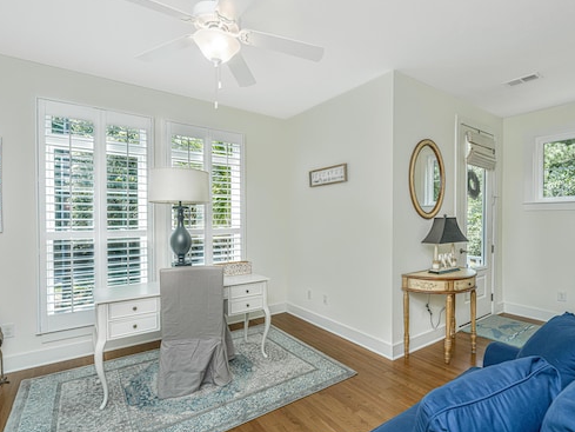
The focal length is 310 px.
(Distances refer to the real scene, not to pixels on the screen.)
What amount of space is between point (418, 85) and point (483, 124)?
4.49 ft

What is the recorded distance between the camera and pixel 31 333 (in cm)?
283

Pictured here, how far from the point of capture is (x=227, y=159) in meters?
3.83

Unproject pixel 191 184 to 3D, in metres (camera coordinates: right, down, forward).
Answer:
(-0.80, -0.26, 2.67)

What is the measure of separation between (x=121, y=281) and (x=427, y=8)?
342 centimetres

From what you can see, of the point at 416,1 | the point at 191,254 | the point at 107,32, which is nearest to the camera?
the point at 416,1

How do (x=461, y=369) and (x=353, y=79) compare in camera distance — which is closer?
(x=461, y=369)

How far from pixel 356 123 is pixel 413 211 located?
108cm

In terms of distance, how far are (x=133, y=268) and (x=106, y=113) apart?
1.53 metres

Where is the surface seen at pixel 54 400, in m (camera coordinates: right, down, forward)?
(-1.64, 1.31, 2.28)

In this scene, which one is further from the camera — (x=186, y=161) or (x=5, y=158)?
(x=186, y=161)

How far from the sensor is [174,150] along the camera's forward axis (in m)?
3.47

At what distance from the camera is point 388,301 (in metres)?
2.90

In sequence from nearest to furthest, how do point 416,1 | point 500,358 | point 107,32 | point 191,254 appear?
1. point 500,358
2. point 416,1
3. point 107,32
4. point 191,254

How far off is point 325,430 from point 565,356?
1.38 metres

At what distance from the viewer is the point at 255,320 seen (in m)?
3.89

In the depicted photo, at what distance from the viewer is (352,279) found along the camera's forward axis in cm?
330

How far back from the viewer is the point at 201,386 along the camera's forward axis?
239 cm

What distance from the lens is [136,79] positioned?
318 cm

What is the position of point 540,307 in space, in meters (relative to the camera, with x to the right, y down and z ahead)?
(3.19, 1.16, 3.75)

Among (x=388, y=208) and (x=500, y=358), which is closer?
(x=500, y=358)

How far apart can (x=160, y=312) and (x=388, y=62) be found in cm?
278

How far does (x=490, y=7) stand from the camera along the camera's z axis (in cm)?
200
